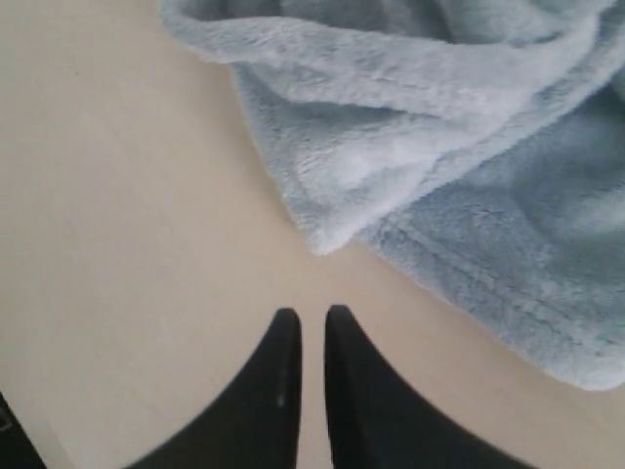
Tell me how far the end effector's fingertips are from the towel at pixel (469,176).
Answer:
13.1 cm away.
